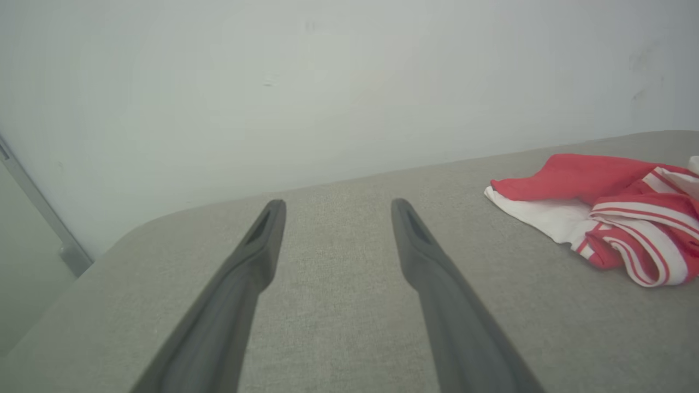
### What depth does the camera see the pale plain wall at (x=327, y=82) at?
1) 54.5 cm
2) 79.1 cm
3) 37.6 cm
1

### What depth does the camera see the spot at pixel (x=564, y=79) at?
1) 57.5 cm
2) 101.5 cm
1

### What depth does the camera see the spot at pixel (x=427, y=190) at?
1) 38.9 cm
2) 27.1 cm
1

### What depth does the camera see the spot at pixel (x=270, y=256) at?
1) 4.2 cm
2) 8.5 cm
3) 17.3 cm
4) 2.1 cm
2

### What depth does the camera see the spot at pixel (x=176, y=89) at?
1) 15.7 cm
2) 52.9 cm
3) 8.5 cm
4) 28.8 cm
2

### What depth does the camera see the spot at pixel (x=362, y=225) at?
1) 33.3 cm
2) 69.0 cm
1

